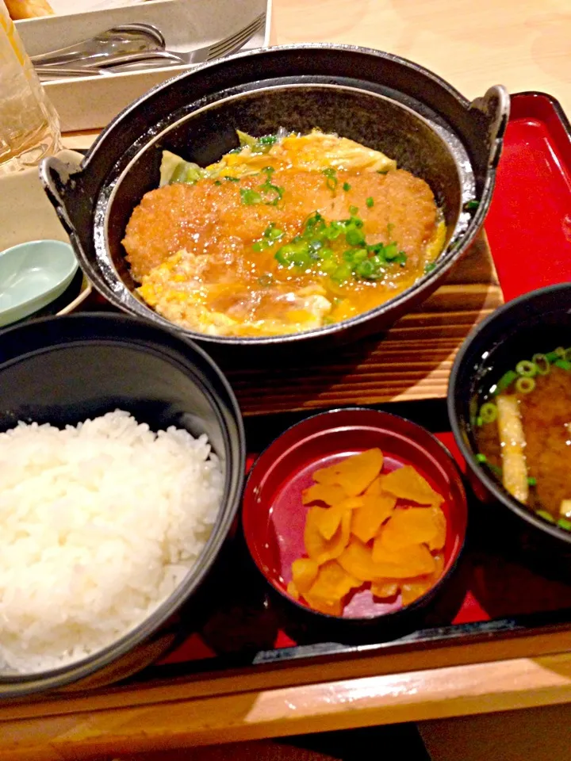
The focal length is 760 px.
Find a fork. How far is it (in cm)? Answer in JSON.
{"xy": [154, 55], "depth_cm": 46.6}
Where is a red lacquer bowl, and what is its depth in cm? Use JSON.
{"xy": [321, 451], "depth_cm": 31.6}
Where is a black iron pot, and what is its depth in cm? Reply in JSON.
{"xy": [294, 105], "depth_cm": 40.3}
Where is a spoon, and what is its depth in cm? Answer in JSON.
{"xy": [106, 46], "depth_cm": 48.4}
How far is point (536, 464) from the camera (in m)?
0.286
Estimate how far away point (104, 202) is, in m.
0.364
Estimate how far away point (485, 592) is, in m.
0.285
